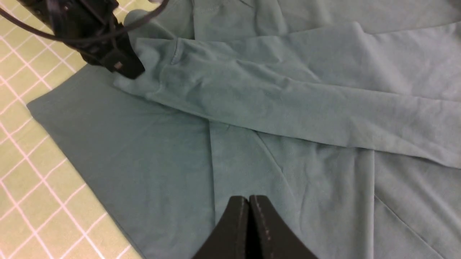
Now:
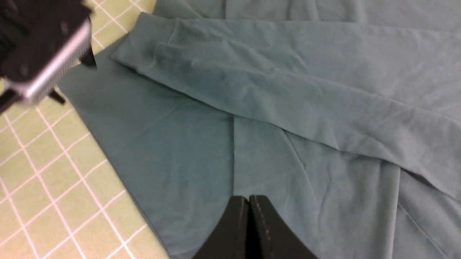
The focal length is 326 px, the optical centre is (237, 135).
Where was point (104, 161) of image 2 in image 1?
[83, 185]
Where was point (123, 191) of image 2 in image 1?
[104, 214]
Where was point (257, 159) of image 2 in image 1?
[236, 167]
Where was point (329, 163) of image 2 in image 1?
[305, 164]
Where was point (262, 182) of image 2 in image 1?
[242, 190]
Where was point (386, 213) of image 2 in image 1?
[365, 207]
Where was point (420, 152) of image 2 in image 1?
[391, 144]
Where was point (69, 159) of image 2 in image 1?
[47, 187]
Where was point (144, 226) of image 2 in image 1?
[128, 247]
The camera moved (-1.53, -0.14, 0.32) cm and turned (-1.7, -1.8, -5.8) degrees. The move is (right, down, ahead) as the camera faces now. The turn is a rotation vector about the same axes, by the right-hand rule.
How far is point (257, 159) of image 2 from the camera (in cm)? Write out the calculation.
In image 1: (236, 167)
Lens distortion: small
Corrected for the turn = (236, 167) rotated by (1.7, 1.8, 5.8) degrees = (243, 158)
Disparity in x = 243 - 257 = -14 px
Pixels from centre = 243 - 237 = 6 px
Depth = (focal length * move right - pixels from centre * move ahead) / disparity = (326 * (-1.53) - 6 * 0.32) / (-14) = (-498.78 - 1.92) / (-14) = -500.7 / (-14) = 35.8 cm
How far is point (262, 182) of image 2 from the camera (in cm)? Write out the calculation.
In image 1: (242, 190)
Lens distortion: small
Corrected for the turn = (242, 190) rotated by (1.7, 1.8, 5.8) degrees = (247, 181)
Disparity in x = 247 - 262 = -15 px
Pixels from centre = 247 - 237 = 10 px
Depth = (focal length * move right - pixels from centre * move ahead) / disparity = (326 * (-1.53) - 10 * 0.32) / (-15) = (-498.78 - 3.2) / (-15) = -501.98 / (-15) = 33.5 cm
